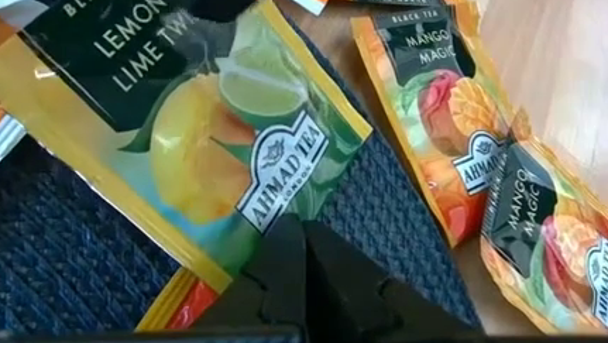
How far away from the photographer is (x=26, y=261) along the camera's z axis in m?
0.078

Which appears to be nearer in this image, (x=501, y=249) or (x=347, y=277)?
(x=347, y=277)

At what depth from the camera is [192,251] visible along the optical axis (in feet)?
0.291

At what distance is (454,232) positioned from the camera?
0.440 ft

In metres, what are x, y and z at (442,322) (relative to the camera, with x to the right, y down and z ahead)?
(0.019, 0.020, 0.064)

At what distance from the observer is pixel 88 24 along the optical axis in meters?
0.087

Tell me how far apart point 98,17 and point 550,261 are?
0.140m

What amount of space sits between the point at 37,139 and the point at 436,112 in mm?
109

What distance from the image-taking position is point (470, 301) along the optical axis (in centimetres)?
13.0

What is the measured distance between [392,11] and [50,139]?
11.5cm

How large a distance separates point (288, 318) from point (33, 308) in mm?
47

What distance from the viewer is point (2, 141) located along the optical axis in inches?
3.06

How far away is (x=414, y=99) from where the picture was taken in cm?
13.8

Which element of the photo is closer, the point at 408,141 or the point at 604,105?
the point at 408,141

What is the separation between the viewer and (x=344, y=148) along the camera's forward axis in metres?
0.117

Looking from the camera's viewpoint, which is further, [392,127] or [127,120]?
[392,127]

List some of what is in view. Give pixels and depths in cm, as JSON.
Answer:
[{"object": "yellow lemon-and-lime sachet", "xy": [219, 141], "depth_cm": 9.7}]

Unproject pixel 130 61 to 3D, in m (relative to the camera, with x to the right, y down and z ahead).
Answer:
(-0.036, -0.023, 0.090)
